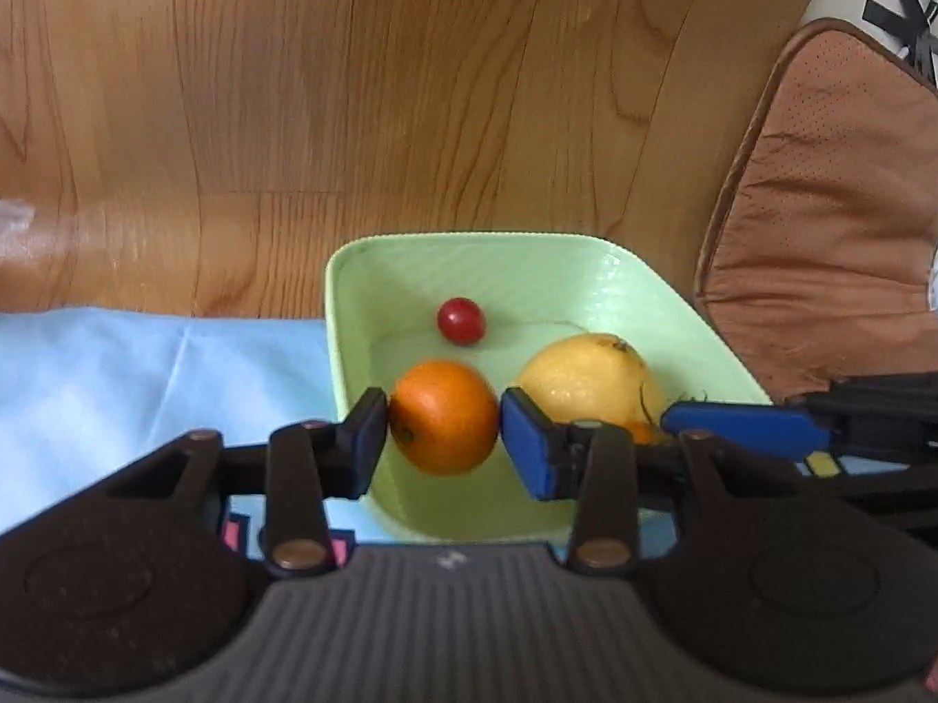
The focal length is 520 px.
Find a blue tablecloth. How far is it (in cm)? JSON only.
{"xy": [94, 380], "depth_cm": 20.7}
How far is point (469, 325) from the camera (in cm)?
26.4
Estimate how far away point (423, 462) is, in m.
0.140
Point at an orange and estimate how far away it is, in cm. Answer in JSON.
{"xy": [442, 415], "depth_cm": 13.8}
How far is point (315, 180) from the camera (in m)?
0.282
